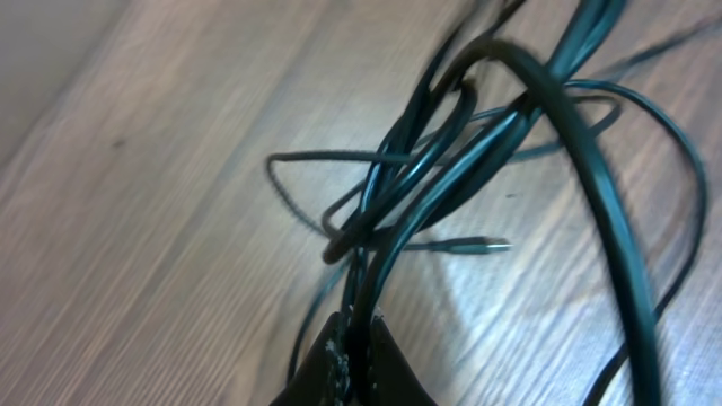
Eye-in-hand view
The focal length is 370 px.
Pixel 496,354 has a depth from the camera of 231 millimeters.
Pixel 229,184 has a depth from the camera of 271 millimeters.
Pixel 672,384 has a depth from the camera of 218 millimeters.
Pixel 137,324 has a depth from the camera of 260 millimeters.
